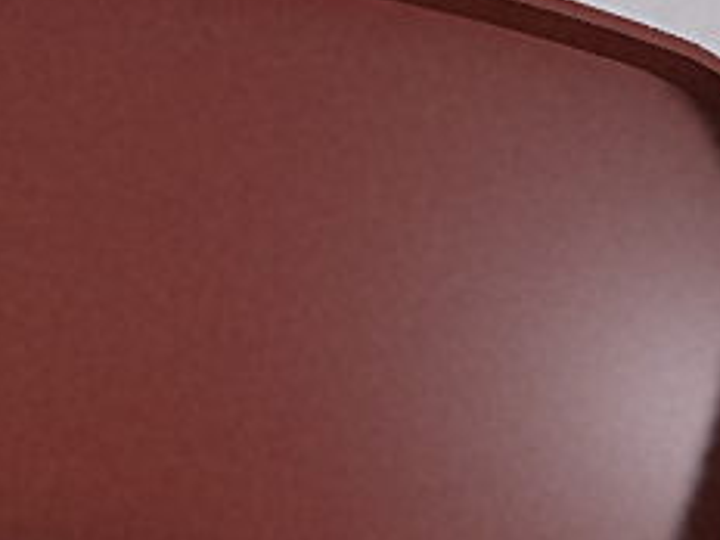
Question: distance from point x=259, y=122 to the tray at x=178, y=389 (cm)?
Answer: 4.4 centimeters.

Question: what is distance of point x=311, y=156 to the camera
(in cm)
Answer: 12.1 centimeters.

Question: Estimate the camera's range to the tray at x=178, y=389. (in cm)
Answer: 12.0 centimeters.

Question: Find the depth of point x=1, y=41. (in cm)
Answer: 11.1 centimeters.

